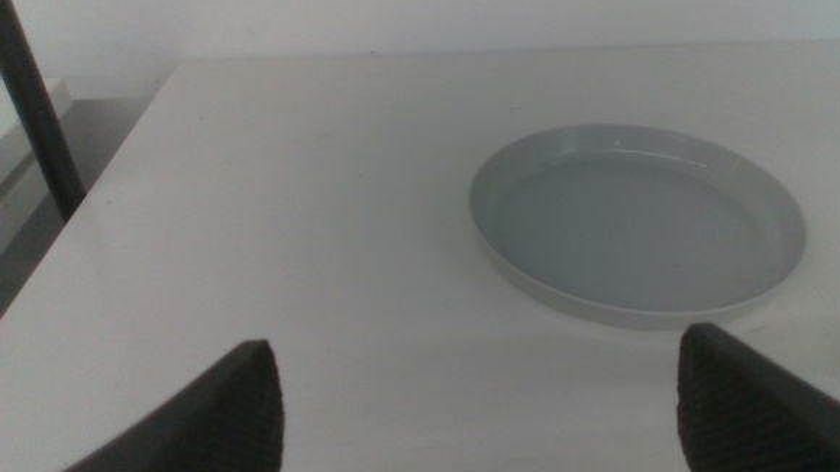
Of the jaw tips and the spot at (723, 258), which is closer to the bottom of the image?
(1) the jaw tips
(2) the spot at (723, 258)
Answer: (1) the jaw tips
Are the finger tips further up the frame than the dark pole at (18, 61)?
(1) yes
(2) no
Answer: (2) no
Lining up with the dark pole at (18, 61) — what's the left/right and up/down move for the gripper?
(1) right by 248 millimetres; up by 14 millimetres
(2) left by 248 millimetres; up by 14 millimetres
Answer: (2) left by 248 millimetres; up by 14 millimetres
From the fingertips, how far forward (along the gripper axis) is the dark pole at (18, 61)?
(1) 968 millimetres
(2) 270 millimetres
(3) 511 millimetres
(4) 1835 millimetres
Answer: (2) 270 millimetres
